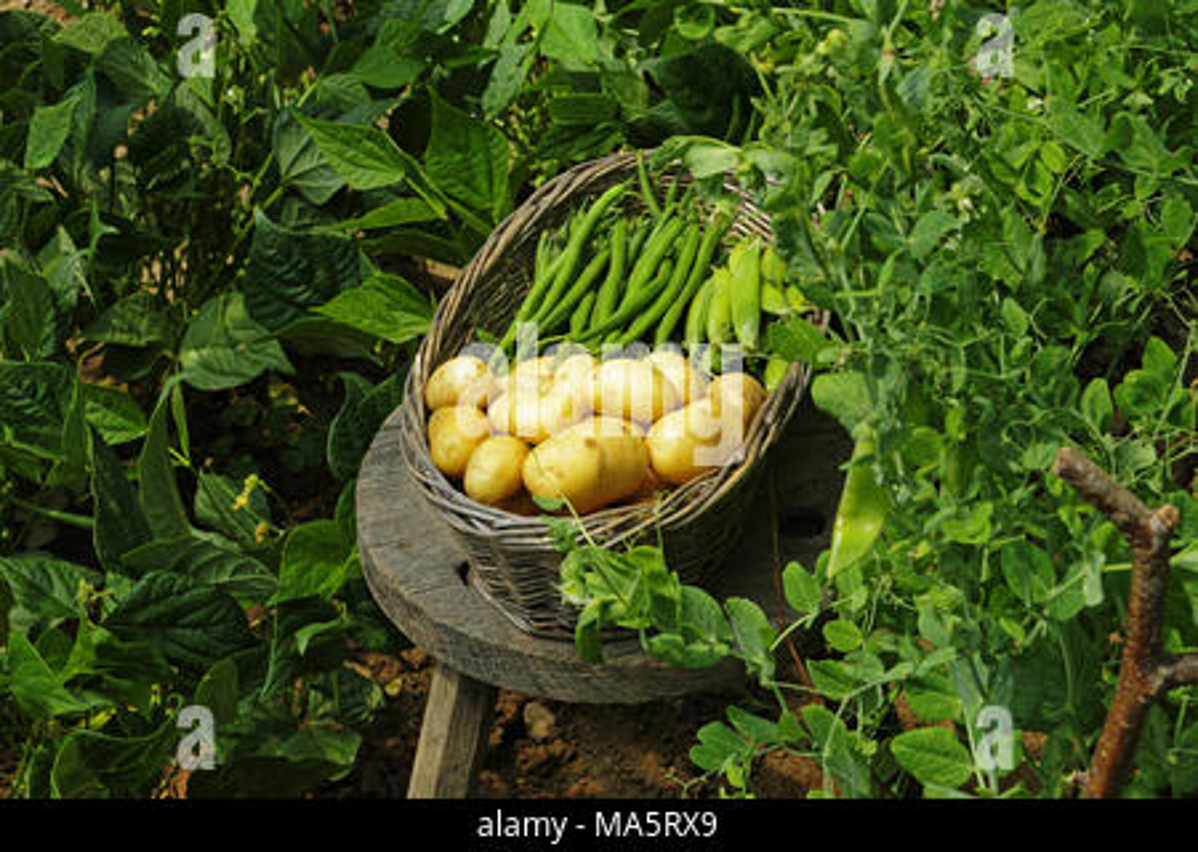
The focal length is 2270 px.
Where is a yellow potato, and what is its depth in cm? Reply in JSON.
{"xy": [589, 464], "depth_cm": 156.3}
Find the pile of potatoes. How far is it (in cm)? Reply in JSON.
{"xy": [584, 427], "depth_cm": 159.6}
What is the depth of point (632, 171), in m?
1.860
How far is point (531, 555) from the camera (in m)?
1.540
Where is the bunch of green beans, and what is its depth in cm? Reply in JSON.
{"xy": [653, 275], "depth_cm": 180.2}
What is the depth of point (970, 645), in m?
1.283
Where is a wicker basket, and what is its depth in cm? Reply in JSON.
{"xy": [525, 539], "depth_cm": 153.2}
